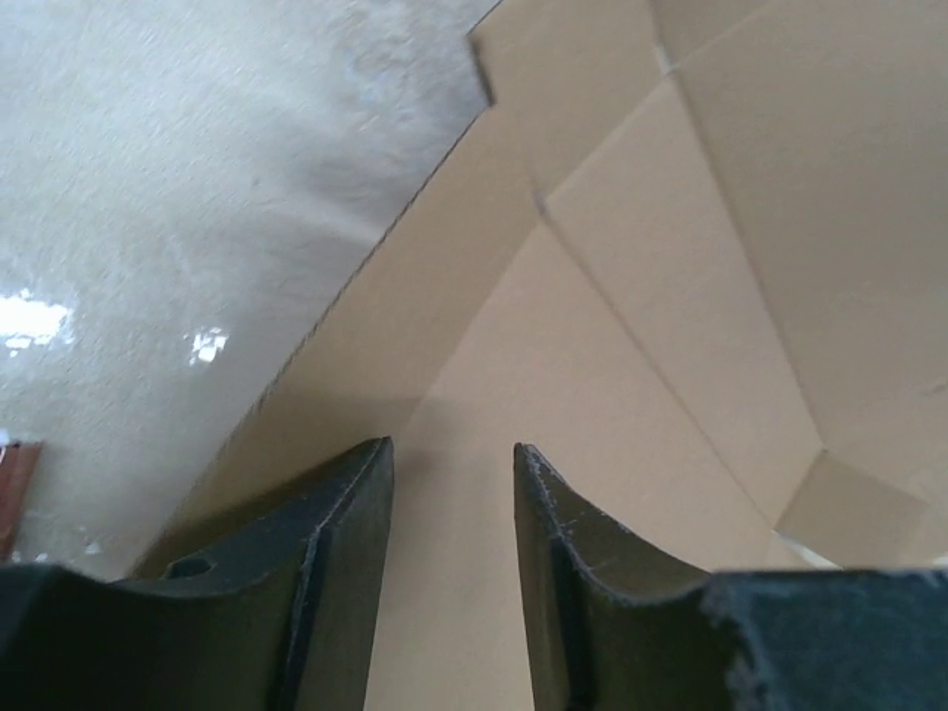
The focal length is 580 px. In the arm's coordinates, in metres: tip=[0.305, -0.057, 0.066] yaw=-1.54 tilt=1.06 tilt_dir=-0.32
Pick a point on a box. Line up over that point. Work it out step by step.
Box: at (667, 274)
Where the gripper would land: (416, 452)
Error right in the picture ≈ 0.104 m
Error up in the picture ≈ 0.066 m
Picture right, in the arm's axes = (cos(yaw), sin(yaw)) = (cos(-1.54), sin(-1.54)) = (0.031, -1.000)
Picture up, in the arm's axes = (-sin(yaw), cos(yaw)) = (1.000, 0.031)
Move = error right × picture right + error up × picture up = 0.104 × (0.031, -1.000) + 0.066 × (1.000, 0.031) = (0.069, -0.102) m
New position = tip + move = (0.305, -0.057) + (0.069, -0.102) = (0.374, -0.159) m
Length of the move = √(0.069² + (-0.102)²) = 0.123 m
Lined up already (within 0.02 m)? 0.123 ≥ 0.02, so no
